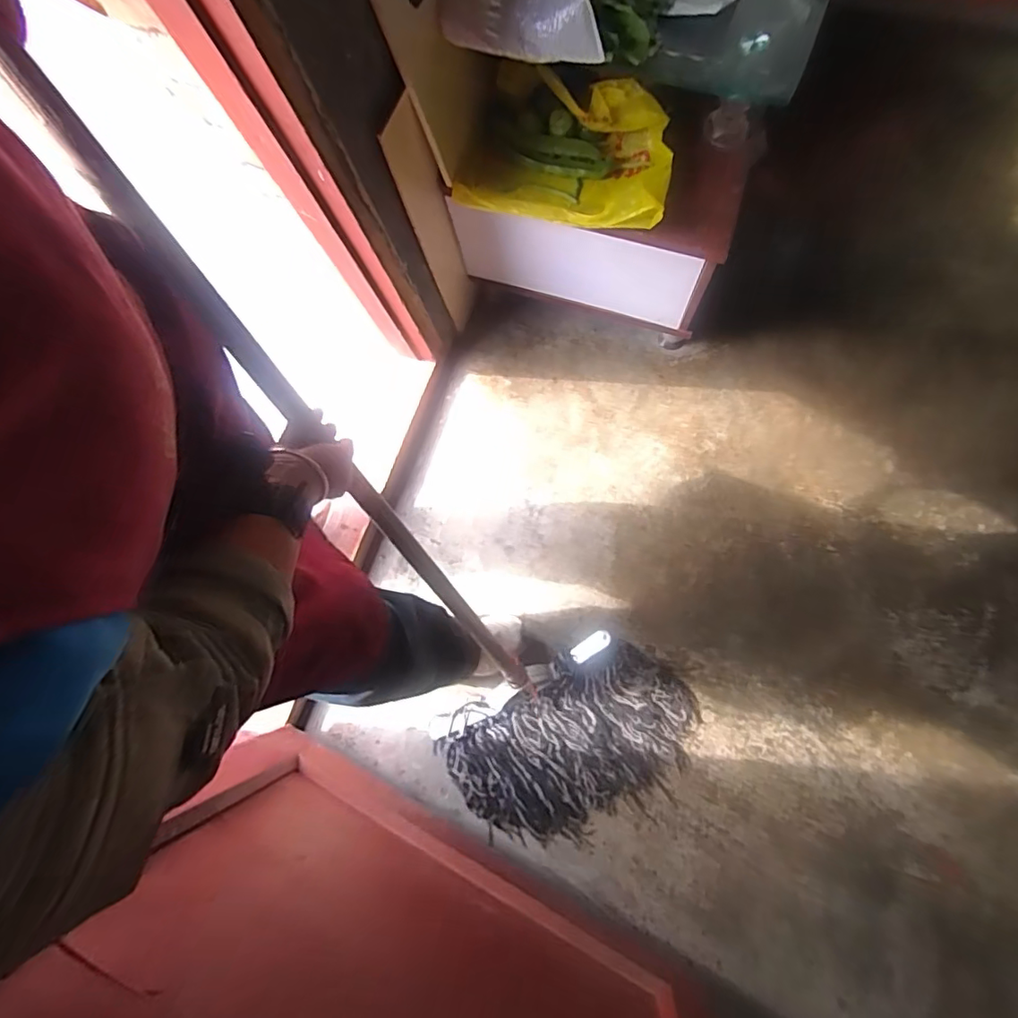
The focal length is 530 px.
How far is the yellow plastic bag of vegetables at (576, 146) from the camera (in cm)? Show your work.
Edges: (455, 181), (670, 181)
Real span ≈ 36.2 cm
Span in the image = 670 - 455 = 215 px
Depth = focal length · real span / span in the image = 530 · 36.2 / 215 = 89.2 cm
